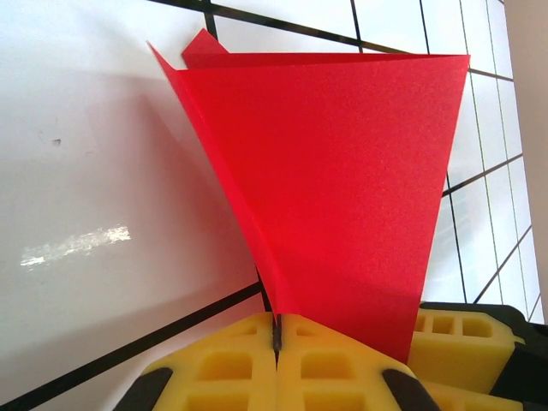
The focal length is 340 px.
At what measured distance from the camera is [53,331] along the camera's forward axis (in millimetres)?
80

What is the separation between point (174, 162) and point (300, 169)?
1.53 inches

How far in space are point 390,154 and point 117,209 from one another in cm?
7.6

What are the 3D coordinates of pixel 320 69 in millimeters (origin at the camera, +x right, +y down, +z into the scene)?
(12, -35, 87)

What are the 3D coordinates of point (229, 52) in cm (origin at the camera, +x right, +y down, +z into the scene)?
(-1.5, -5.4, 11.7)

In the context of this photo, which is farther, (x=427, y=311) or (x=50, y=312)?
(x=427, y=311)

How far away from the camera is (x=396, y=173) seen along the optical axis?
0.308 ft

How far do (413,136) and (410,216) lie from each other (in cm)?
2.3

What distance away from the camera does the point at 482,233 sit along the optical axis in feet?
1.03

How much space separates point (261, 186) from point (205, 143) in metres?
0.02

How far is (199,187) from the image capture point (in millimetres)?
110

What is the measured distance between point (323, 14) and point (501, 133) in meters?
0.33

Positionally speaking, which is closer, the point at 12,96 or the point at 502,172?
the point at 12,96

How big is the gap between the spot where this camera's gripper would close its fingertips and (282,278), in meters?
0.02

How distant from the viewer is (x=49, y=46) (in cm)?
8.3

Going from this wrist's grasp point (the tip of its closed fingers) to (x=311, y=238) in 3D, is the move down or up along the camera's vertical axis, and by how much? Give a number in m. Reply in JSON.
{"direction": "up", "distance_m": 0.025}

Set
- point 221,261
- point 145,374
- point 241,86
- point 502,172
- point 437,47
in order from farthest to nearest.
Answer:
point 502,172 → point 437,47 → point 221,261 → point 241,86 → point 145,374

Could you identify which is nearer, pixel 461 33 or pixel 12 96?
pixel 12 96

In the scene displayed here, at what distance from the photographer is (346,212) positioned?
10.0 centimetres

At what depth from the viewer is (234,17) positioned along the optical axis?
124 mm

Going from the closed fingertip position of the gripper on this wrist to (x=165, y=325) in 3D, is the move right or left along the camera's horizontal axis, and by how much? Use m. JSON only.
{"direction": "left", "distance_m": 0.033}

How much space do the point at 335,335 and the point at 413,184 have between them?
0.154 ft

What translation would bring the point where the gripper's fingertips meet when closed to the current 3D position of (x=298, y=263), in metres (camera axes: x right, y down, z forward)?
(0.007, -0.016, 0.014)

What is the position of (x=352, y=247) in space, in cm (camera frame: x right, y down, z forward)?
(2.5, 1.2, 10.4)

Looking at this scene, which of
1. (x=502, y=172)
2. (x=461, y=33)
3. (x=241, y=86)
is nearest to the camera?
(x=241, y=86)

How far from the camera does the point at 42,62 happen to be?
8.2 cm

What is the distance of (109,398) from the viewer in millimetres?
87
